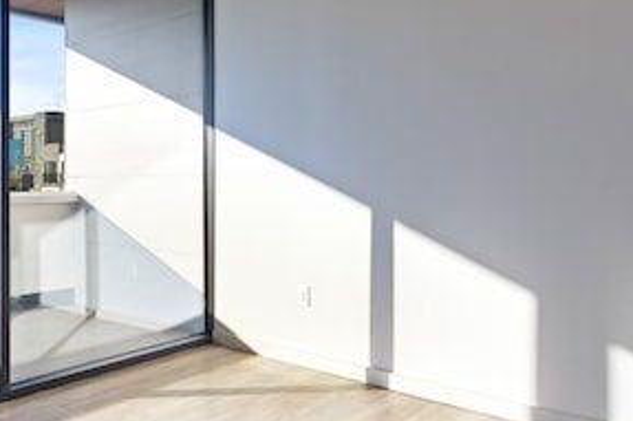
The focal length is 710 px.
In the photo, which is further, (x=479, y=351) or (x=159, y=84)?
(x=159, y=84)

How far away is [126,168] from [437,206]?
1.85m

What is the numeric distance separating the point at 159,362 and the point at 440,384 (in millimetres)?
1659

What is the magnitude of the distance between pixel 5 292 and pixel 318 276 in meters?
1.62

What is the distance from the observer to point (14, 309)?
11.6ft

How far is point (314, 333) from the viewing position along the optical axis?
404 centimetres

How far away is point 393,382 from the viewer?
12.1 ft

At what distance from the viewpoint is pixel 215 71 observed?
14.6 feet

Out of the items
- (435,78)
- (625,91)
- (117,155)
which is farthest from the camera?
(117,155)

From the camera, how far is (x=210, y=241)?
4.51 metres

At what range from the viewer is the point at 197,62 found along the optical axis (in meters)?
4.45

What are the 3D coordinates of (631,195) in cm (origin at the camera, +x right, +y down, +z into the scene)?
(126, -7, 288)

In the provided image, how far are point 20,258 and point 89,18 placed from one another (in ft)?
4.39

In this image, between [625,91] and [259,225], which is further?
[259,225]

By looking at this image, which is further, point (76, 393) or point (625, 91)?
point (76, 393)

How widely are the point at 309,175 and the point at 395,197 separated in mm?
596

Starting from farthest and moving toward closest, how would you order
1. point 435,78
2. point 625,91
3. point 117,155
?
1. point 117,155
2. point 435,78
3. point 625,91

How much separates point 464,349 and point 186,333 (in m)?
1.88

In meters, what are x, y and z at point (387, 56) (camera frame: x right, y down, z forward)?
(0.36, -0.79, 3.60)

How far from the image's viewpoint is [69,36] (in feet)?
12.1

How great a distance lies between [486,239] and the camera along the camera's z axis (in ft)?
10.8

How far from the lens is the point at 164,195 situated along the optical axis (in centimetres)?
435

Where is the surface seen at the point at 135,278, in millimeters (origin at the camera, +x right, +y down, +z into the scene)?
(-1077, 399, 4209)
